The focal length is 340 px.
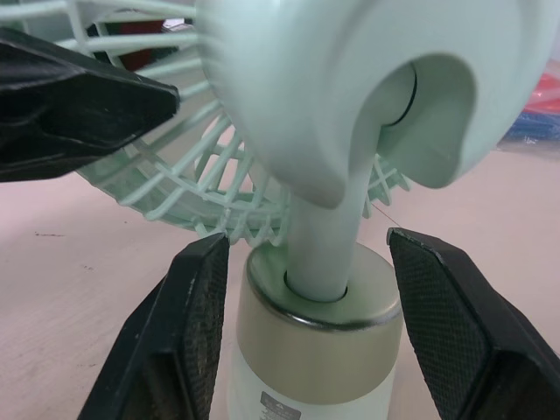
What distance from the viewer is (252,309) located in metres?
0.109

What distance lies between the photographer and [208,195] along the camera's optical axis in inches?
3.56

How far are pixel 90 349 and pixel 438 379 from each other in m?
0.200

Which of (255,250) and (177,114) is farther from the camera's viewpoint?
(255,250)

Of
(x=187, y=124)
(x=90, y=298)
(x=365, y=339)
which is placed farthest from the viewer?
(x=90, y=298)

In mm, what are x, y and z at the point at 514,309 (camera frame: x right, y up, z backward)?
(44, -18, -63)

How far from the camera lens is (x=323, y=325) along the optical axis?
9.9 centimetres

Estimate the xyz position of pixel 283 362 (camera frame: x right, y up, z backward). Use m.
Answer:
(0.001, -0.047, -0.107)

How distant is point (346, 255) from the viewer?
96mm

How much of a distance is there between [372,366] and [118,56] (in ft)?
0.358

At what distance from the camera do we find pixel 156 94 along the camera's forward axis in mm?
68

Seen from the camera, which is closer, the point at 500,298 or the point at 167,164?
the point at 500,298

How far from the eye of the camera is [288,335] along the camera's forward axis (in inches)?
4.04

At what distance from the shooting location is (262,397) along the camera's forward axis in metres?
0.118

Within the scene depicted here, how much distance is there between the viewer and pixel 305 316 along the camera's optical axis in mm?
101

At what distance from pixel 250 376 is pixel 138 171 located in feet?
0.262

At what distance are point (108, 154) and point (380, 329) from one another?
0.086 metres

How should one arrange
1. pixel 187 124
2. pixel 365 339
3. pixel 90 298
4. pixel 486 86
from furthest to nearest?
1. pixel 90 298
2. pixel 365 339
3. pixel 187 124
4. pixel 486 86

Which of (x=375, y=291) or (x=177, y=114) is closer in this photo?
(x=177, y=114)

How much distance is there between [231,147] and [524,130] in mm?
328

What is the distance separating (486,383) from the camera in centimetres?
5.9

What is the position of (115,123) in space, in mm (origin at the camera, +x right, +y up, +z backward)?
(-32, 17, -66)

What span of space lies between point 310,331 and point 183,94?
0.072 meters
